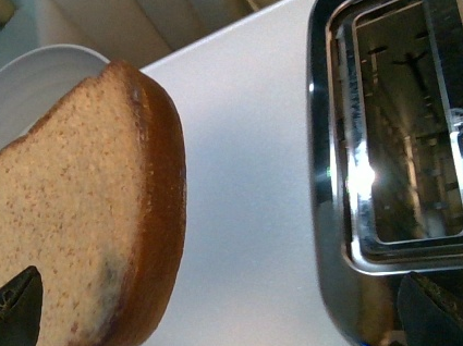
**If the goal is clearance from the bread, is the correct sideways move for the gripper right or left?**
right

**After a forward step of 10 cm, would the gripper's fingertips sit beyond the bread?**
Yes.

